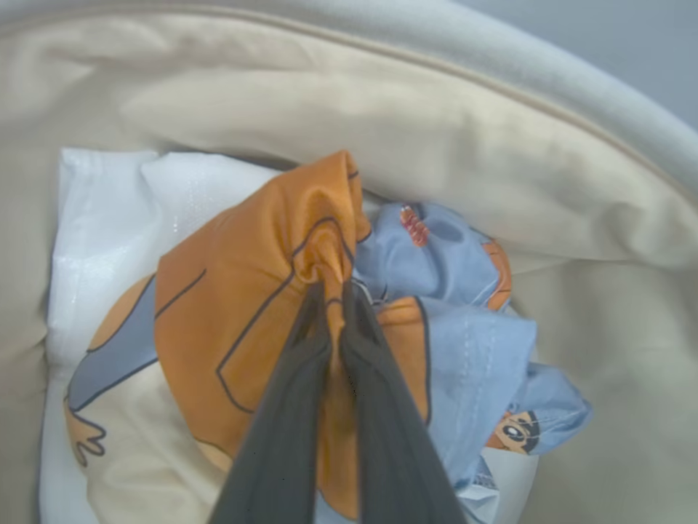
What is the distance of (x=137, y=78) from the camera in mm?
116

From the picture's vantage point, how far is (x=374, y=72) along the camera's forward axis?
0.11 m

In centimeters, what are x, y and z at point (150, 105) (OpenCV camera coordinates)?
(-7.3, -5.7, 12.8)

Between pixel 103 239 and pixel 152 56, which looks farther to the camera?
pixel 103 239

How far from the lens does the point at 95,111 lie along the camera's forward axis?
0.13 meters

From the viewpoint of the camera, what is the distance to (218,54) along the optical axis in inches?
4.25

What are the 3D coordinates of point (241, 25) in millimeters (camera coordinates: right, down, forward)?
(-30, -67, 98)

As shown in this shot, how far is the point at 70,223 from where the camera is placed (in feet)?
0.49

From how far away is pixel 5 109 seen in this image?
114 mm

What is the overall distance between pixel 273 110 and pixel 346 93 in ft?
0.09

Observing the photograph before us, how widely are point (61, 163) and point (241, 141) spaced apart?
7.6 centimetres

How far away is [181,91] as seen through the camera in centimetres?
12.2

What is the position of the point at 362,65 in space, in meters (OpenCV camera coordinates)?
(0.004, -0.059, 0.105)

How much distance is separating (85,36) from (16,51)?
0.077 ft

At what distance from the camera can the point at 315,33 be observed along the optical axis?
9.9cm

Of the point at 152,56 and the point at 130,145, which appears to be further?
the point at 130,145

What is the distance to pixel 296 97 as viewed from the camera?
0.390 ft

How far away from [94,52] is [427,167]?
116 millimetres

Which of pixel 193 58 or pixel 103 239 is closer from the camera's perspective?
pixel 193 58

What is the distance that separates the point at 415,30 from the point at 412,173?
0.05 meters

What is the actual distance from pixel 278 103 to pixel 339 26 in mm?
34
